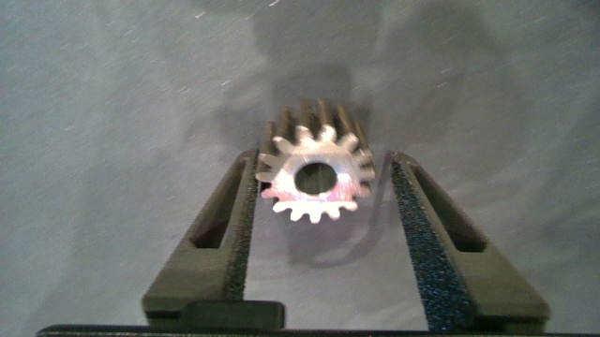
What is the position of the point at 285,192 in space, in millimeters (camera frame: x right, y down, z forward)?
(-5, 9, 111)

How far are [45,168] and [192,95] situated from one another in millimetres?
77

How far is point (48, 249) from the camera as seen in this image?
0.16 metres

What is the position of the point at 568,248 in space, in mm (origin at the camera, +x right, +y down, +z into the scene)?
(151, 45, 170)

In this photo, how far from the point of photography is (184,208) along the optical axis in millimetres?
146

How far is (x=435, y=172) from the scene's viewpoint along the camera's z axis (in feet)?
0.45

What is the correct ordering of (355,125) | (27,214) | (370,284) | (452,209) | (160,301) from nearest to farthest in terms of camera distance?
1. (160,301)
2. (452,209)
3. (355,125)
4. (27,214)
5. (370,284)

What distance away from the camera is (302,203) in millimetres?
114

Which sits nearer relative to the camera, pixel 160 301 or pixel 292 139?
pixel 160 301

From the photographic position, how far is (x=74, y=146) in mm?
125

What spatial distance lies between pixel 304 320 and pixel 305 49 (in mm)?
176

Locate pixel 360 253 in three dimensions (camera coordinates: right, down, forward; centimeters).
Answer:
(3.3, 4.7, 16.7)

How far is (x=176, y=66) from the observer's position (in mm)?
108

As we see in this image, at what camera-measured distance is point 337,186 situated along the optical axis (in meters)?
0.11

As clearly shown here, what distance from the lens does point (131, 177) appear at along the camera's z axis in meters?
0.14

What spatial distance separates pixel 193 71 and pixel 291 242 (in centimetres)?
9.7

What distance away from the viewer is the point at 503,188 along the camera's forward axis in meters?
0.14

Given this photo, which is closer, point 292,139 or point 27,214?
point 292,139

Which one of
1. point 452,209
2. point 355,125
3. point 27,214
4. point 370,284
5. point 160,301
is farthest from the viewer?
point 370,284

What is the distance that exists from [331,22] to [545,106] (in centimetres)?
9.3

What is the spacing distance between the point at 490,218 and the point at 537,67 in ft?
0.25

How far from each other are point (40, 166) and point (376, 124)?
0.14 metres

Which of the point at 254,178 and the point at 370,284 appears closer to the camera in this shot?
the point at 254,178
